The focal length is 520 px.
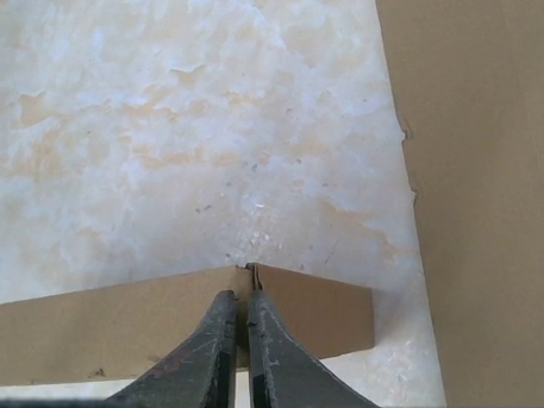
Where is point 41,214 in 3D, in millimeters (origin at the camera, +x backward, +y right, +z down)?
(-382, -174, 8)

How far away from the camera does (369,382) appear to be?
25.7 centimetres

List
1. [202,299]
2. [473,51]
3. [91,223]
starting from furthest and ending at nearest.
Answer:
1. [91,223]
2. [473,51]
3. [202,299]

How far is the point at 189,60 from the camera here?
0.346m

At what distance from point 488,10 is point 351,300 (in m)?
0.162

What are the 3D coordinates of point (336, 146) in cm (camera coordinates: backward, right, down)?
(-28.9, 3.5, -3.1)

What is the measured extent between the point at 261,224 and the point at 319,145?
0.183ft

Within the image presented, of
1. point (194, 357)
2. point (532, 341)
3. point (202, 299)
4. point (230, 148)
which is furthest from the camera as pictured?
point (230, 148)

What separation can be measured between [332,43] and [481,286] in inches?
6.19

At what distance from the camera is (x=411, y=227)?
263 mm

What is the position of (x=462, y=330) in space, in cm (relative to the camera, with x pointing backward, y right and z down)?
(-24.3, 9.0, 6.0)

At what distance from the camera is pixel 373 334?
0.848ft

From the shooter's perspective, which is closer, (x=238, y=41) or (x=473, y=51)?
(x=473, y=51)

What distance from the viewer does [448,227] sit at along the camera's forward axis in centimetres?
25.5

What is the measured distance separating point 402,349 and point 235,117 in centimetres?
16.8

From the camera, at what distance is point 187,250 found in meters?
0.319

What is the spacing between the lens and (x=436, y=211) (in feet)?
0.848

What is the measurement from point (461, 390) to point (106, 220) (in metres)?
0.245

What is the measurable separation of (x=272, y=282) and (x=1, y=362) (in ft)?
0.346

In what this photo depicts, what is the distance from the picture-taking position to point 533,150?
24.5 centimetres

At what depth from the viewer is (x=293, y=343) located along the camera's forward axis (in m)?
0.102

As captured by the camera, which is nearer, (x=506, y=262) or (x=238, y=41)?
(x=506, y=262)

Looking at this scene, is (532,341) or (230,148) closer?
(532,341)
